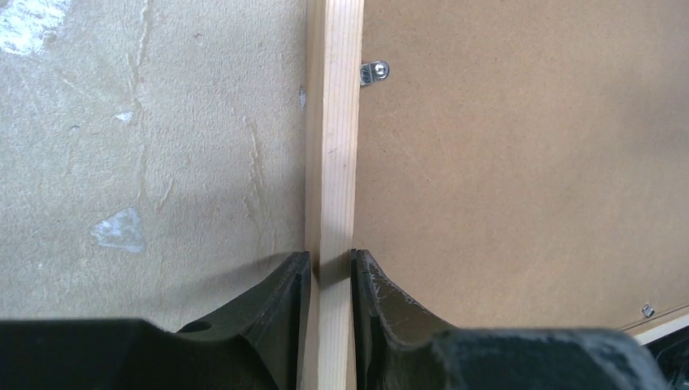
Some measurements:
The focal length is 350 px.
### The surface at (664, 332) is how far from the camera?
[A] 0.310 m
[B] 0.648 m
[A] 0.310 m

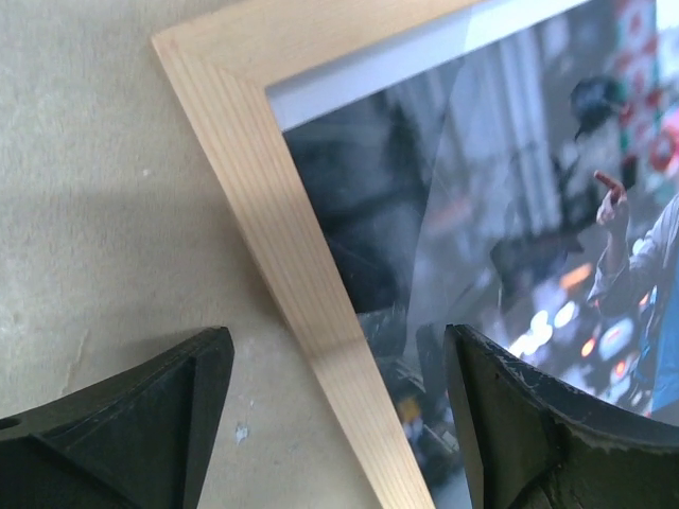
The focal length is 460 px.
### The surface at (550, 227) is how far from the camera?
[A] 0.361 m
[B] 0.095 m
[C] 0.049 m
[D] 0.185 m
[D] 0.185 m

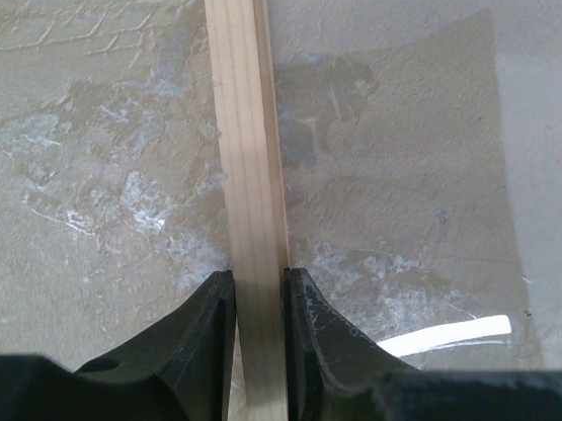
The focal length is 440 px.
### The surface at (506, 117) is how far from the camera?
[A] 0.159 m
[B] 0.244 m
[A] 0.159 m

